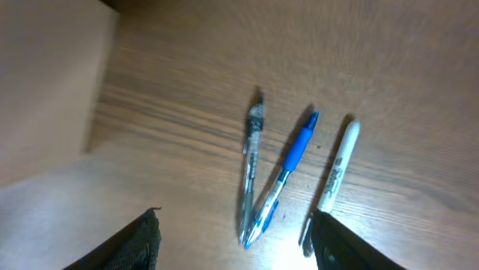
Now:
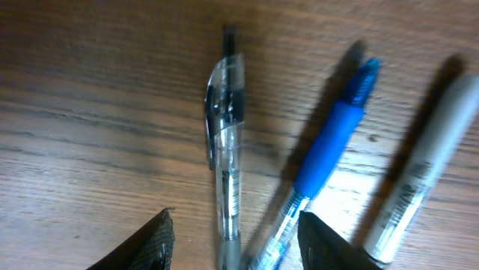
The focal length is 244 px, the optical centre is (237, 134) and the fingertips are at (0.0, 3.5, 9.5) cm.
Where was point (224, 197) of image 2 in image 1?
[249, 167]
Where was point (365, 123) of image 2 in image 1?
[314, 139]
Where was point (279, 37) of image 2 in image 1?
[280, 100]
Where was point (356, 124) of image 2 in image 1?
[309, 137]
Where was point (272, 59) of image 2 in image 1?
[276, 108]
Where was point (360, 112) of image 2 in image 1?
[311, 132]
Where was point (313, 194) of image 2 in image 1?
[290, 169]
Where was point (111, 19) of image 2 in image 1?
[214, 85]
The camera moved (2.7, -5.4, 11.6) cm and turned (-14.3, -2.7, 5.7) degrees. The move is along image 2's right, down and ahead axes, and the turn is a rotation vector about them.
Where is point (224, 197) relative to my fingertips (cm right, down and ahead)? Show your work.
In image 1: (249, 167)
Lens distortion: small
Without the rotation = (249, 167) rotated by (14.3, 2.7, -5.7) degrees = (261, 104)
Disparity in y = 104 - 197 = -93 px
Pixels from centre = 104 - 134 = -30 px
Depth = (focal length * move down - pixels from centre * move ahead) / disparity = (244 * (-5.4) - (-30) * 11.6) / (-93) = (-1317.6 - (-348)) / (-93) = -969.6 / (-93) = 10.4 cm
Right of the camera = (x - centre x) * depth / focal length = (224 - 237) * 10.4 / 244 = -0.6 cm
Down from the camera = (y - centre y) * depth / focal length = (197 - 134) * 10.4 / 244 = 2.7 cm
From the fingertips = (right, down, depth) - fingertips = (-0.6, 2.7, 10.4) - (0.0, 3.5, 9.5) = (-0.6, -0.8, 0.9) cm
Between the fingers? maybe
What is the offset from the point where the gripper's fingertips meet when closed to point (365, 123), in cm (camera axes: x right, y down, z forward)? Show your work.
In image 1: (314, 139)
Lens distortion: small
Without the rotation = (314, 139) rotated by (14.3, 2.7, -5.7) degrees = (326, 68)
Disparity in y = 68 - 123 = -55 px
Pixels from centre = 68 - 134 = -66 px
Depth = (focal length * move down - pixels from centre * move ahead) / disparity = (244 * (-5.4) - (-66) * 11.6) / (-55) = (-1317.6 - (-765.6)) / (-55) = -552 / (-55) = 10.0 cm
Right of the camera = (x - centre x) * depth / focal length = (365 - 237) * 10.0 / 244 = 5.2 cm
Down from the camera = (y - centre y) * depth / focal length = (123 - 134) * 10.0 / 244 = -0.5 cm
From the fingertips = (right, down, depth) - fingertips = (5.2, -0.5, 10.0) - (0.0, 3.5, 9.5) = (5.2, -4.0, 0.5) cm
Between the fingers? no
